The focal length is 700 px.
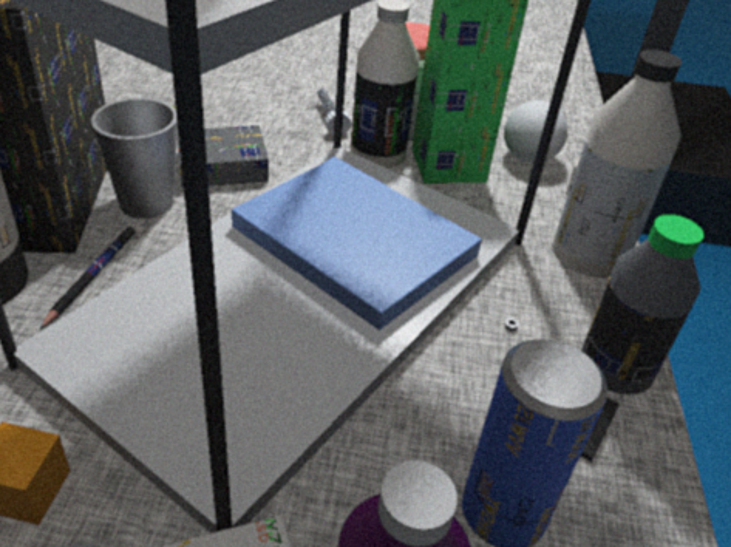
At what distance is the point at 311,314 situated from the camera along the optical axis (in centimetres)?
54.8

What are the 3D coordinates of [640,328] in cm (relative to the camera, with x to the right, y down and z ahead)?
(18.8, 3.7, 49.3)

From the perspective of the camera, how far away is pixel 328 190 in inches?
25.23

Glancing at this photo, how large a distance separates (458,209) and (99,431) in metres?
0.375

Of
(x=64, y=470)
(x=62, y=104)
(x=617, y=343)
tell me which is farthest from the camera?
(x=62, y=104)

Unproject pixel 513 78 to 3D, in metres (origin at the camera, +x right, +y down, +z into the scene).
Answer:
(0.197, -0.261, 0.935)

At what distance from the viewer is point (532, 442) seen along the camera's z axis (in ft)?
1.196

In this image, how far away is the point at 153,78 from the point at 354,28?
32.1 cm

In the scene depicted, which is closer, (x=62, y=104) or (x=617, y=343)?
(x=617, y=343)

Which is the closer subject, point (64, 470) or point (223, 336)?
point (64, 470)

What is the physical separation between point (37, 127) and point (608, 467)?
1.566 ft

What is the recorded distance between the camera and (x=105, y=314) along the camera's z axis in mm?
529

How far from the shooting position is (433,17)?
0.666 m

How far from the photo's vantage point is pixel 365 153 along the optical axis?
2.405ft

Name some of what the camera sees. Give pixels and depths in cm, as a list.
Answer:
- bottle (385, 88): 68.0 cm
- box (33, 110): 50.8 cm

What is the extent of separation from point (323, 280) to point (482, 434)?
20.4 centimetres

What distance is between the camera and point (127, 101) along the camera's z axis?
0.627 m

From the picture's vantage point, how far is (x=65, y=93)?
0.561m
